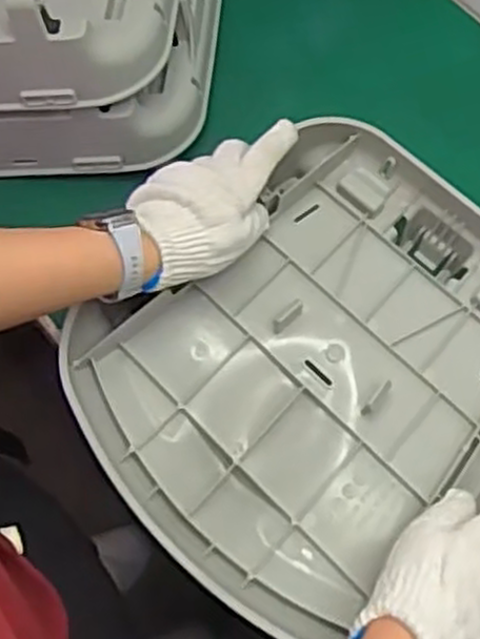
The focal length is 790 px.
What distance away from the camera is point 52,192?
74.5 centimetres

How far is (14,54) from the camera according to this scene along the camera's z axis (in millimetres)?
579

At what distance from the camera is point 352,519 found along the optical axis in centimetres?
59.2

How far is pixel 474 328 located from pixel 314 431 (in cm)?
15.0

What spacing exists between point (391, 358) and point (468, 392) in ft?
0.20

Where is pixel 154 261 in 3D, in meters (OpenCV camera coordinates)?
(-0.058, -0.042, 0.553)

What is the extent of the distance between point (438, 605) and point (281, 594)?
0.360ft

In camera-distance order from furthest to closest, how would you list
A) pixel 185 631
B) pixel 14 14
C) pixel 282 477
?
pixel 185 631, pixel 282 477, pixel 14 14

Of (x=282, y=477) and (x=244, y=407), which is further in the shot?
(x=244, y=407)

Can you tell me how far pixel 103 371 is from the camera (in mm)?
606

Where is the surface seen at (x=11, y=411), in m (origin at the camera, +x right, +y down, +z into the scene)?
(-0.373, 0.139, 1.402)

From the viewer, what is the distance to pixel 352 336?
0.64 metres

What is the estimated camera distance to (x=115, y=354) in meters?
0.62

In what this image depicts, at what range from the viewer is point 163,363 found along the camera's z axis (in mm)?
634

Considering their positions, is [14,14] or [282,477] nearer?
[14,14]

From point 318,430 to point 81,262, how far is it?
0.21m

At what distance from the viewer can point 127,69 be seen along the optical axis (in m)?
0.61

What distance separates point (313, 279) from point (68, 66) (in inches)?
9.92

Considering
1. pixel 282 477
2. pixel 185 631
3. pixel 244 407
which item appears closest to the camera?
pixel 282 477

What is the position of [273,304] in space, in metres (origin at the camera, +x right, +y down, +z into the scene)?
(0.027, -0.014, 0.640)

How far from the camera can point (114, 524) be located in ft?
4.46

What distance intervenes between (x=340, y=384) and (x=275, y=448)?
0.07 metres
